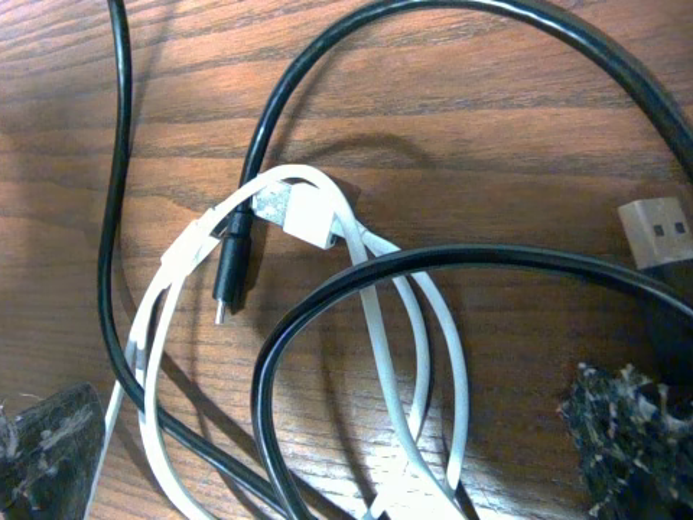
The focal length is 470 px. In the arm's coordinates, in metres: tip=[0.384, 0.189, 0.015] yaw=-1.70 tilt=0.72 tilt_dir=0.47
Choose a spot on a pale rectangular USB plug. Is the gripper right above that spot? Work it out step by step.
Pale rectangular USB plug: at (660, 233)
Spot straight below the gripper: (368, 411)
Offset right in the image ≈ 0.063 m
Offset up in the image ≈ 0.040 m
Image right, in the arm's axes = (cos(yaw), sin(yaw)) = (cos(-1.70), sin(-1.70)) = (-0.129, -0.992)
Image up, in the arm's axes = (-sin(yaw), cos(yaw)) = (0.992, -0.129)
Move = offset right × image right + offset up × image up = 0.063 × (-0.129, -0.992) + 0.040 × (0.992, -0.129) = (0.032, -0.068) m
New position = tip + move = (0.384, 0.189) + (0.032, -0.068) = (0.416, 0.121) m
Distance to move = √(0.032² + (-0.068)²) = 0.075 m
Lined up (within 0.02 m)? 0.075 ≥ 0.02, so no
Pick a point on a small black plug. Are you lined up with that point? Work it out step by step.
Small black plug: at (231, 275)
Spot straight below the gripper: (368, 411)
Offset right in the image ≈ -0.037 m
Offset up in the image ≈ 0.035 m
Image right, in the arm's axes = (cos(yaw), sin(yaw)) = (cos(-1.70), sin(-1.70)) = (-0.129, -0.992)
Image up, in the arm's axes = (-sin(yaw), cos(yaw)) = (0.992, -0.129)
Move = offset right × image right + offset up × image up = -0.037 × (-0.129, -0.992) + 0.035 × (0.992, -0.129) = (0.039, 0.032) m
New position = tip + move = (0.384, 0.189) + (0.039, 0.032) = (0.423, 0.221) m
Distance to move = √(0.039² + 0.032²) = 0.050 m
Lined up (within 0.02 m)? 0.050 ≥ 0.02, so no
